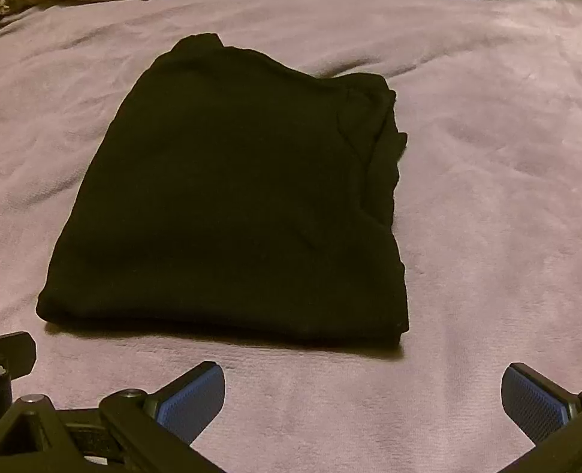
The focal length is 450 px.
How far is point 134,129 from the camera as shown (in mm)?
319

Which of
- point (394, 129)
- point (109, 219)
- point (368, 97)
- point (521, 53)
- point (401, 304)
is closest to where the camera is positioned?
point (401, 304)

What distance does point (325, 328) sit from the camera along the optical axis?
0.762 ft

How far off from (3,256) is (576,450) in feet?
1.181

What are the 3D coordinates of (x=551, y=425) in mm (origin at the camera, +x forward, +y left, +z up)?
(83, -59, -44)

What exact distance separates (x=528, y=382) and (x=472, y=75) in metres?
0.372

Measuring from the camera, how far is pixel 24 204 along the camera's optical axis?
1.060 feet

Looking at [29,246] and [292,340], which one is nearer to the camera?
[292,340]

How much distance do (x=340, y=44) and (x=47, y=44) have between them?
41.3 cm

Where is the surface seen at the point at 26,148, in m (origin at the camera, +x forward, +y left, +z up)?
(0.376, 0.261, 0.087)

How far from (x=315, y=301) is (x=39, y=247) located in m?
0.212

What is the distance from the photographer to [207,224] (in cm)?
26.0

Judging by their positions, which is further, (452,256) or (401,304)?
(452,256)

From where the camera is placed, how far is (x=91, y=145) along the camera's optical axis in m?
0.361

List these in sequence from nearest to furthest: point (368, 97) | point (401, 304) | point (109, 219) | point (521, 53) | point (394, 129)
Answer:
point (401, 304), point (109, 219), point (394, 129), point (368, 97), point (521, 53)

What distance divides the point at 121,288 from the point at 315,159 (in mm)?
143

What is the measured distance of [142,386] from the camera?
0.229m

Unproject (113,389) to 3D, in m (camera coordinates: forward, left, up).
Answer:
(0.230, 0.103, -0.084)

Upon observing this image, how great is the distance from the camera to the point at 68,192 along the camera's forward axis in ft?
1.078

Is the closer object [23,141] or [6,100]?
[23,141]

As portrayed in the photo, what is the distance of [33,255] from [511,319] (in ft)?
1.074

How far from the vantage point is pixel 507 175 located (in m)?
0.310

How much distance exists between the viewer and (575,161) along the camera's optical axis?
0.315 m
